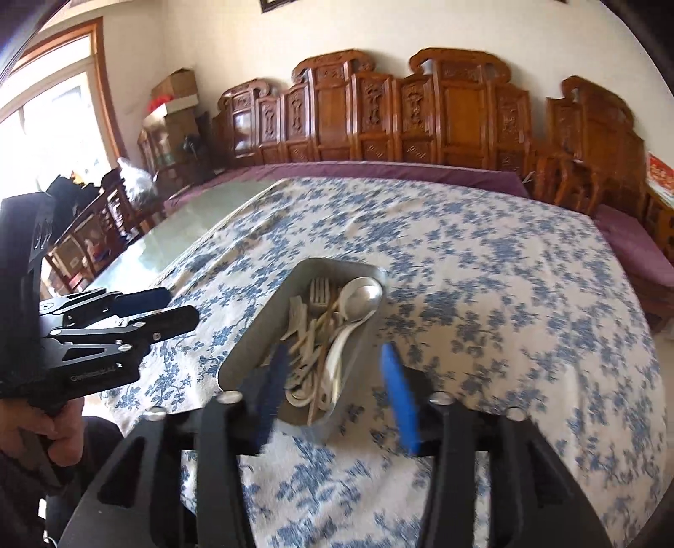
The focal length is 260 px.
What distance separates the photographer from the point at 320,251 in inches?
17.95

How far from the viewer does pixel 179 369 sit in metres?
0.29

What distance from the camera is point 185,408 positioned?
0.25m

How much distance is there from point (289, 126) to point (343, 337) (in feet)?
5.04

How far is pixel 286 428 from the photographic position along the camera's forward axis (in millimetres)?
196

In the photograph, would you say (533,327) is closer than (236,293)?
Yes

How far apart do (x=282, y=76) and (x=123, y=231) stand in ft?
4.66

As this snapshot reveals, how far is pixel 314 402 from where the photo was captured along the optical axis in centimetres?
22.7

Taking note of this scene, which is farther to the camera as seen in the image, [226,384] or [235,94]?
[235,94]

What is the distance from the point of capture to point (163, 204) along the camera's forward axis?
146.8cm

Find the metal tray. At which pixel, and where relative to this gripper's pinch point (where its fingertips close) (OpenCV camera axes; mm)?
[253, 337], offset (-92, 22, 146)

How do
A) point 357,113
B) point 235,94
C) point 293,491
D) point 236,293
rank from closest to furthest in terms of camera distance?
point 293,491
point 236,293
point 357,113
point 235,94

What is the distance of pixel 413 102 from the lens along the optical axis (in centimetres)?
102.4

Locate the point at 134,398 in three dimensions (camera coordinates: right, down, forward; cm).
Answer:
(-28.5, 16.1, 25.9)

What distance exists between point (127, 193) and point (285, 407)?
202.4 centimetres

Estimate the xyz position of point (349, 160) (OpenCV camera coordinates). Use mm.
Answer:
(80, -690, 1327)

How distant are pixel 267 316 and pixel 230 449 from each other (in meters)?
0.25

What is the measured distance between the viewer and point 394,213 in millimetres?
527
